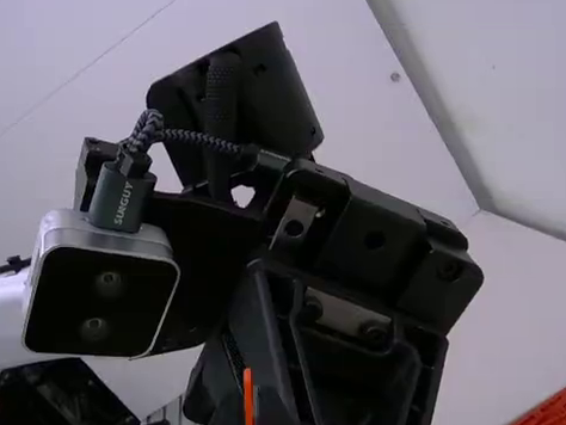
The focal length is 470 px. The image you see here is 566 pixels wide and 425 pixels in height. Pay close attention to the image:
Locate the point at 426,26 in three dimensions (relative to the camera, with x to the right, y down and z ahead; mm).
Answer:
(222, -287, 762)

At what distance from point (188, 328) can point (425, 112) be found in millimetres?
770

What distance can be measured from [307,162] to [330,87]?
0.69 meters

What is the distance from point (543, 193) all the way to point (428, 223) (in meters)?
0.69

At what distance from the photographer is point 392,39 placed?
825 mm

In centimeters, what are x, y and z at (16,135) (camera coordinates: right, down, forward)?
(-43.2, -12.5, 73.3)

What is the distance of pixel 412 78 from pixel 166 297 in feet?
2.60

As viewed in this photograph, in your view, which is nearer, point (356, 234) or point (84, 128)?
point (356, 234)

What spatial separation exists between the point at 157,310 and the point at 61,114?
69.6 centimetres

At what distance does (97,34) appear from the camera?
2.371 feet

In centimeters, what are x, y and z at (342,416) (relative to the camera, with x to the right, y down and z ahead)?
(1.8, 6.3, 14.2)

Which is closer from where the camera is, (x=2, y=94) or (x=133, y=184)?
(x=133, y=184)

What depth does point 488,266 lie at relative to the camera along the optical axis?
76.3 cm

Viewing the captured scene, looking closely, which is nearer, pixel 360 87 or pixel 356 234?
pixel 356 234

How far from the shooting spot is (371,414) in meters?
0.14

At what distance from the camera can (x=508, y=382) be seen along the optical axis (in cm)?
56.2

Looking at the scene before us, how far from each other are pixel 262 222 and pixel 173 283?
0.04m

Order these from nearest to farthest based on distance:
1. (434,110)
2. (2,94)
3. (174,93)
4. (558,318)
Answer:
(174,93)
(558,318)
(2,94)
(434,110)

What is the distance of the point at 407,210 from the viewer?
15.3 centimetres

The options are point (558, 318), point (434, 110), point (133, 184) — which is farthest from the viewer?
point (434, 110)

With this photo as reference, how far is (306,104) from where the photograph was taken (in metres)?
0.21

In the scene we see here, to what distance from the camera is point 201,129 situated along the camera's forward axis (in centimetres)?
21.2

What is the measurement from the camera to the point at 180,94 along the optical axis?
0.21 m
